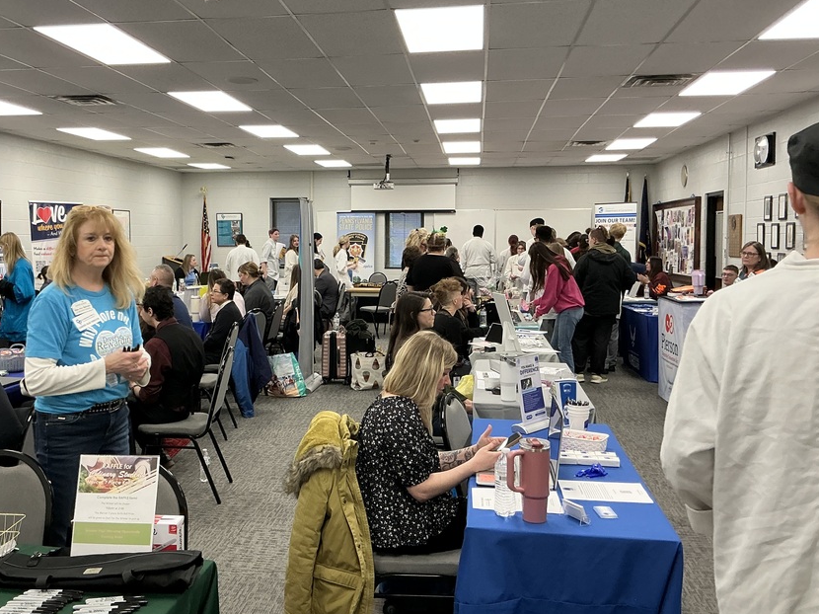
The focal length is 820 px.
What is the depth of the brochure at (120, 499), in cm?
216.3
